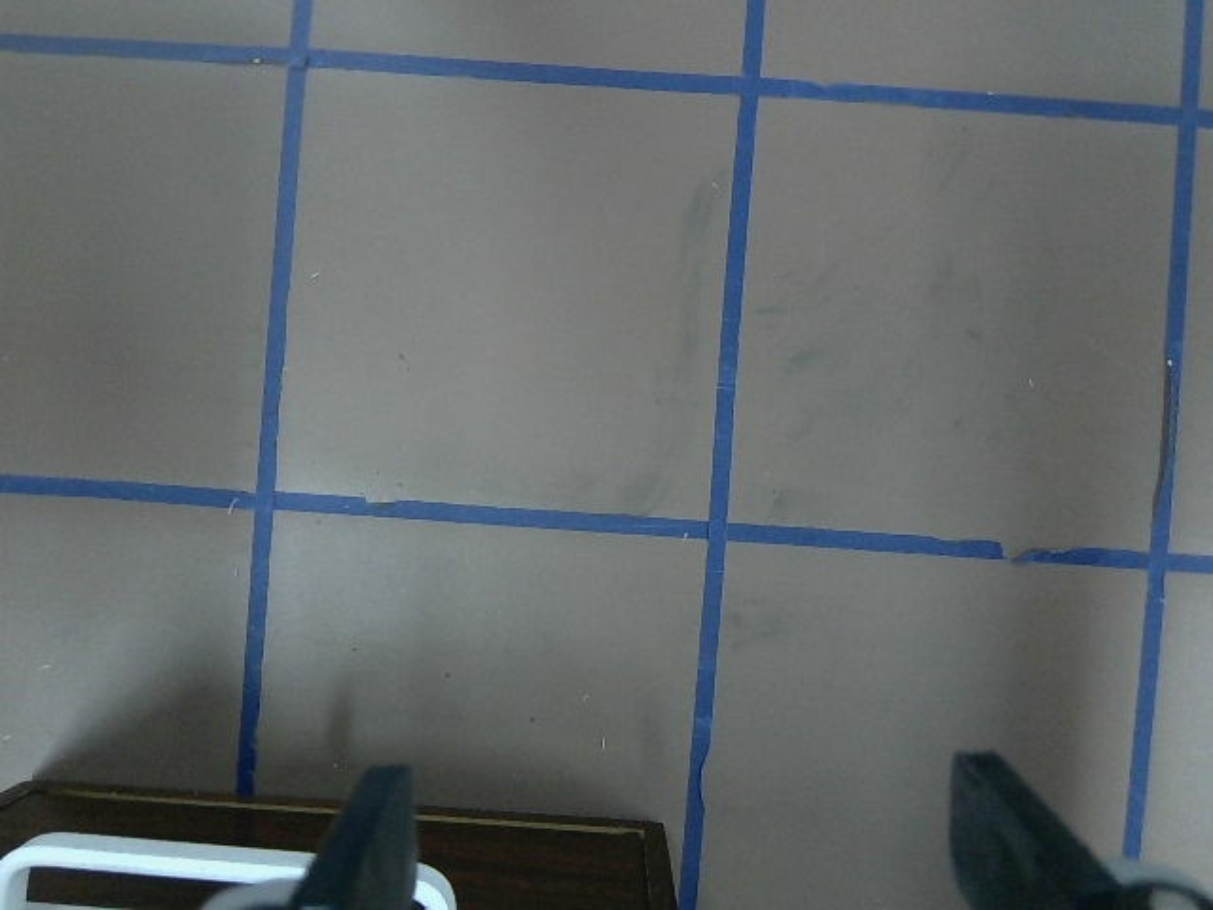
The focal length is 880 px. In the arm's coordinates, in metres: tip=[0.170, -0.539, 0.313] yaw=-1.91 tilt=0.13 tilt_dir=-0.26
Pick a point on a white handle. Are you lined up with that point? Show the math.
White handle: at (52, 852)
Going straight down, the gripper lands at: (642, 586)
Error right in the image ≈ -0.215 m
Error up in the image ≈ -0.075 m
Image right, in the arm's axes = (cos(yaw), sin(yaw)) = (cos(-1.91), sin(-1.91)) = (-0.333, -0.943)
Image up, in the arm's axes = (-sin(yaw), cos(yaw)) = (0.943, -0.333)
Move = error right × image right + error up × image up = -0.215 × (-0.333, -0.943) + (-0.075) × (0.943, -0.333) = (0.001, 0.228) m
Goal = tip + move = (0.170, -0.539) + (0.001, 0.228) = (0.171, -0.311) m
Distance to move = √(0.001² + 0.228²) = 0.228 m
Lined up (within 0.02 m)? 0.228 ≥ 0.02, so no
